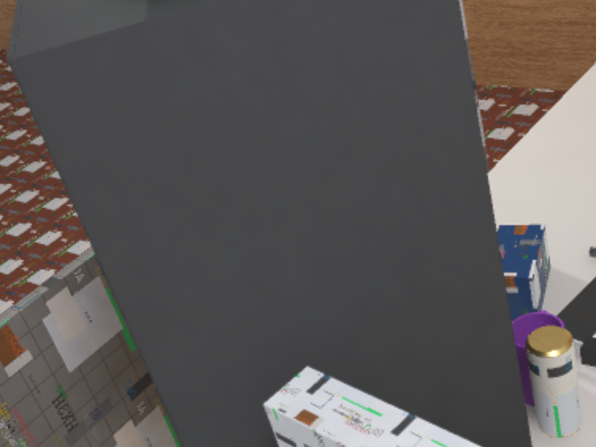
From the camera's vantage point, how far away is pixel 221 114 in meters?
0.796

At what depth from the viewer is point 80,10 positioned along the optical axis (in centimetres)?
81.0

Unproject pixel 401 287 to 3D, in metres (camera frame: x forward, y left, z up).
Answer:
(0.906, -0.095, -0.059)

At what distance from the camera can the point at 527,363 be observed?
3.801 ft

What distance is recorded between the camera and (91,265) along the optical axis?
1.454m

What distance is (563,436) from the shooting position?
1.134 m

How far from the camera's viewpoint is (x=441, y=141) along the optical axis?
0.841 meters

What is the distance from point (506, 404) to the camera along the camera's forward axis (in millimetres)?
1001

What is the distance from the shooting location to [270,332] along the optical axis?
0.904 meters

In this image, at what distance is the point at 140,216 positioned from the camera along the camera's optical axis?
826mm
